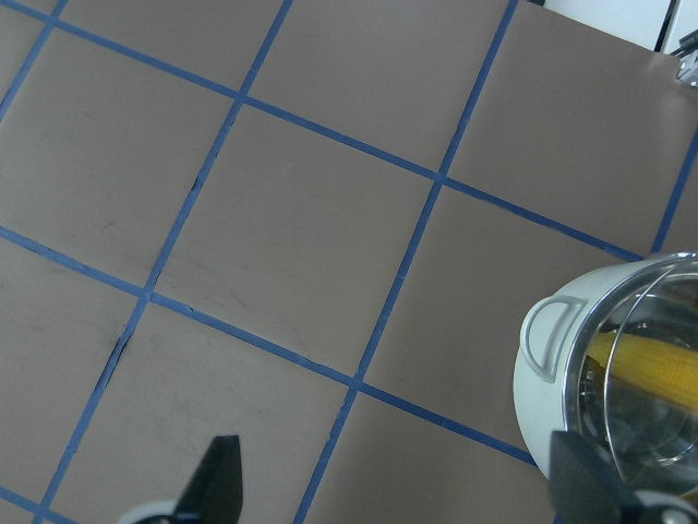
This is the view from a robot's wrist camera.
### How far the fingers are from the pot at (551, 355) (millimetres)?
300

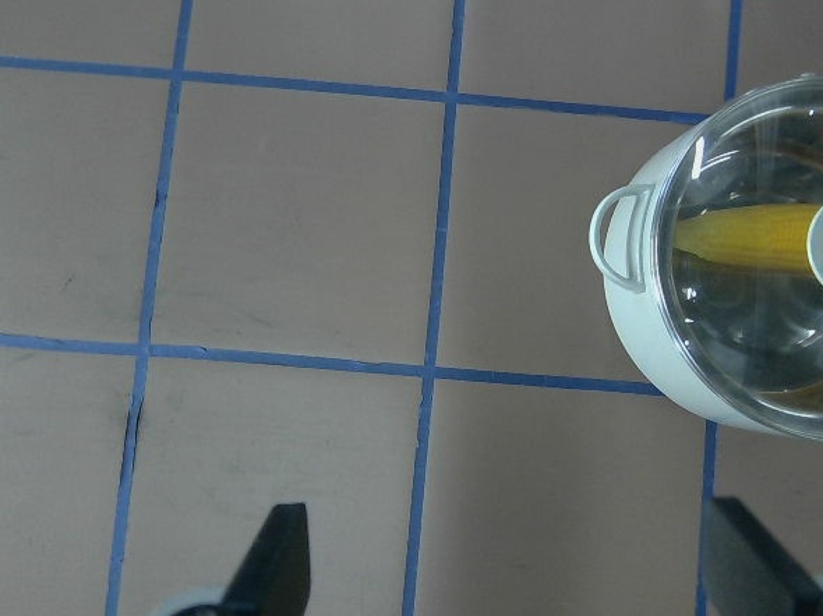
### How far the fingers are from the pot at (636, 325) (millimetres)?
332

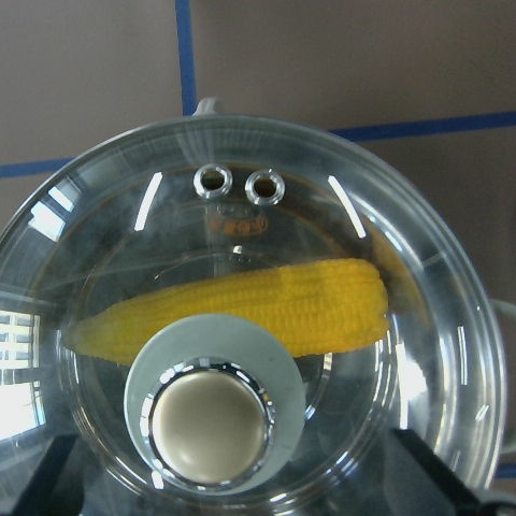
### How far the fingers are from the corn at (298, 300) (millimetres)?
112

